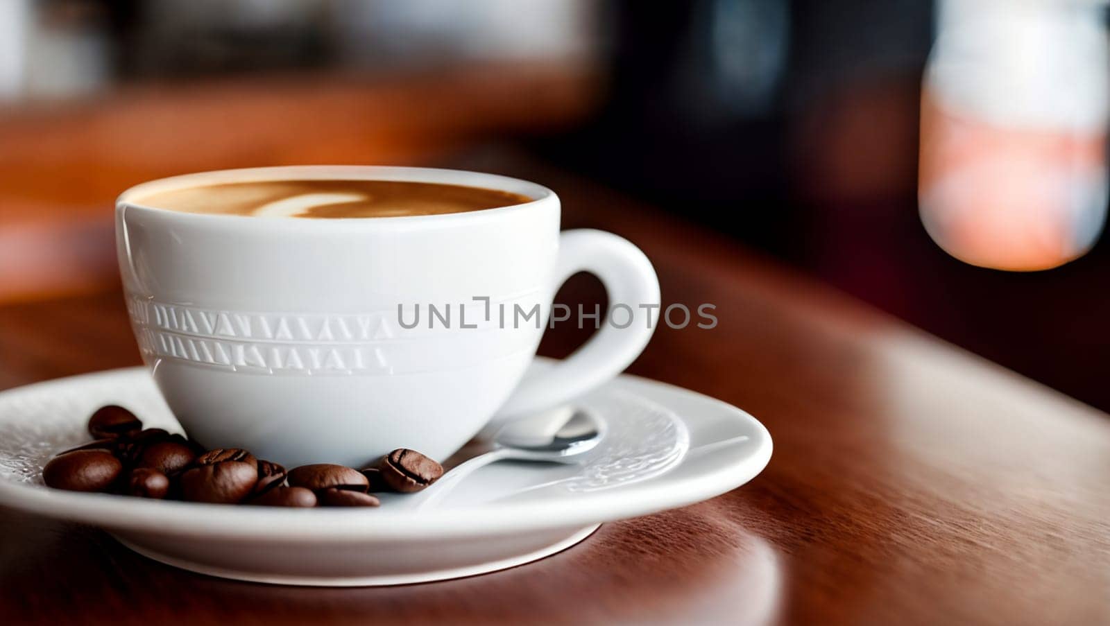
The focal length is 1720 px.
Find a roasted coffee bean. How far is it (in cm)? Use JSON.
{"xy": [327, 477], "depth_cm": 29.4}
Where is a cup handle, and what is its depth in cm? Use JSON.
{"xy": [610, 337], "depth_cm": 35.4}
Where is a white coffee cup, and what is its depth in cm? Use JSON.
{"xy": [351, 313], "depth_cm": 30.6}
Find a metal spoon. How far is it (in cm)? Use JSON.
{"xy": [523, 450], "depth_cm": 33.4}
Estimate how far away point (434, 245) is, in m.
0.309
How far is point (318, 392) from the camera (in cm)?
31.1
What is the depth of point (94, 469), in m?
0.296
